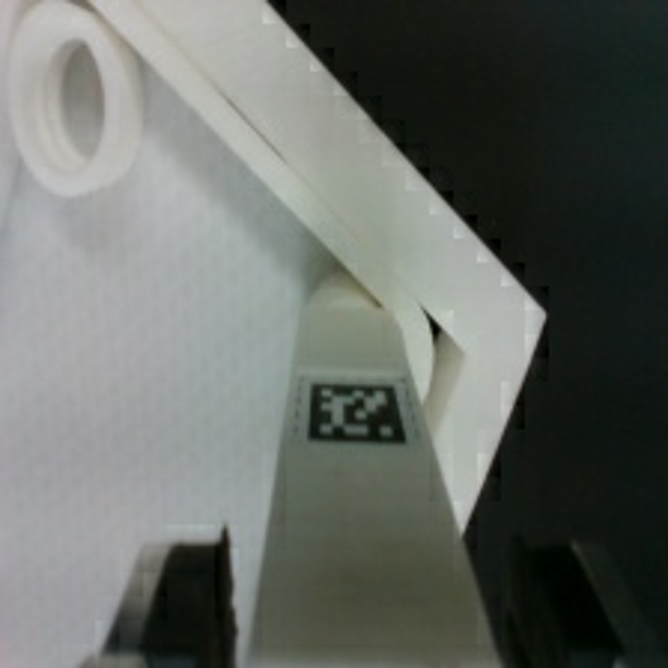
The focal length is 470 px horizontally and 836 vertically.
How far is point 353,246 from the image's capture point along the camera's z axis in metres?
0.156

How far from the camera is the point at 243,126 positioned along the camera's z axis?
14.8 cm

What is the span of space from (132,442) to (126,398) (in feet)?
0.035

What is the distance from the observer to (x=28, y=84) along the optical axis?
14.5 centimetres

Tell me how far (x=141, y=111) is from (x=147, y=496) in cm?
8.6

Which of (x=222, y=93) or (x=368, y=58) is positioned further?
(x=368, y=58)

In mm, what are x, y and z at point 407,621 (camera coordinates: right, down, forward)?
(9, 23, 65)

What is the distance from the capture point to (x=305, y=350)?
0.431 feet

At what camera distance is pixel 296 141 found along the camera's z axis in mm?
150

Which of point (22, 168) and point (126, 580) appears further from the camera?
point (126, 580)

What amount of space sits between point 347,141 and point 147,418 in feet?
0.336

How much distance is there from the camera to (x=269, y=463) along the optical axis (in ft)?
0.630

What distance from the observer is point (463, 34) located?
0.174 meters

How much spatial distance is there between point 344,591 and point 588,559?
49mm

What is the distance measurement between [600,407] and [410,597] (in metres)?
0.161

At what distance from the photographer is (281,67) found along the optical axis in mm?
146

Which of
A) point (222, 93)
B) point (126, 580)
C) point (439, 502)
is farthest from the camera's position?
point (126, 580)

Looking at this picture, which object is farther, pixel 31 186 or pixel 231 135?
pixel 31 186

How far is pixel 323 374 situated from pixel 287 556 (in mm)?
59

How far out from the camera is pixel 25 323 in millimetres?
180

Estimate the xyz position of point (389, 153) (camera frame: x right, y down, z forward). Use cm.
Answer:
(1.6, -3.2, 15.2)

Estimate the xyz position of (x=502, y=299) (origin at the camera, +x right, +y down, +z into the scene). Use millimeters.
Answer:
(56, -6, 162)

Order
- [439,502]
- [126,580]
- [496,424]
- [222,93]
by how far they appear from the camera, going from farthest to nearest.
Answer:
[126,580]
[496,424]
[222,93]
[439,502]
